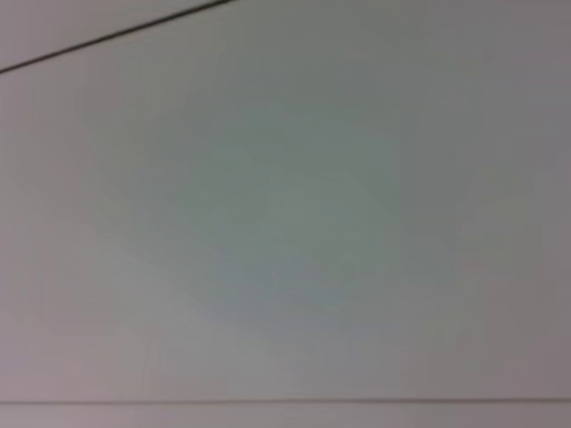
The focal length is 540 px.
between the point at (532,69) and the point at (306,407) which is further from camera
The point at (306,407).
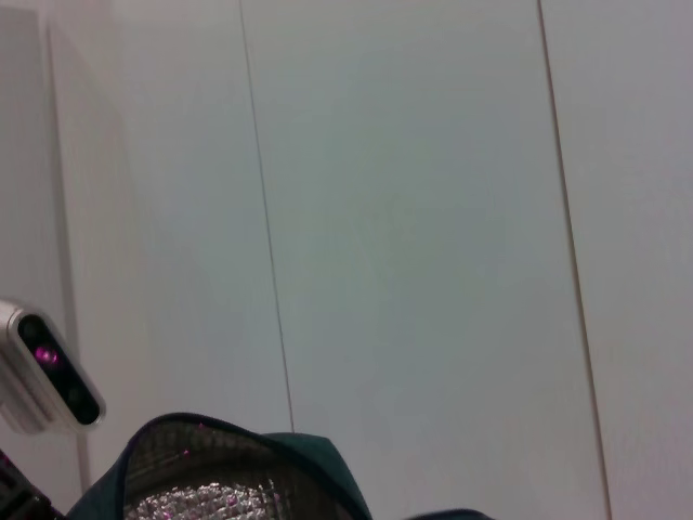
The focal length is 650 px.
between the point at (667,457) and the point at (130,20) which is further from camera
The point at (130,20).
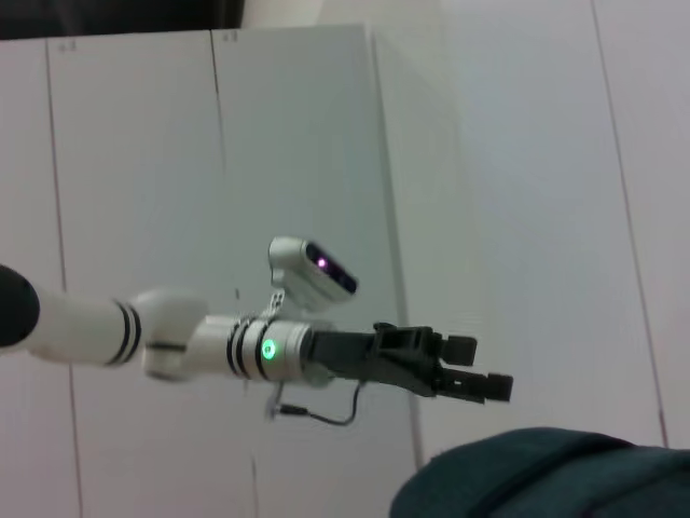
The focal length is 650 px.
between the point at (377,188) and the point at (660,399) which is further from camera
The point at (377,188).
